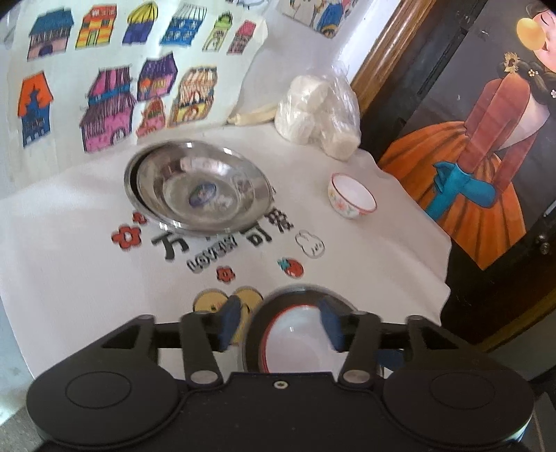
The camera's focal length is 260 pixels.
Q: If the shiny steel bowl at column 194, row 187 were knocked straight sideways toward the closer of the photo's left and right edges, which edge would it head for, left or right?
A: left
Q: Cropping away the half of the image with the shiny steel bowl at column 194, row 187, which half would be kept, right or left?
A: right
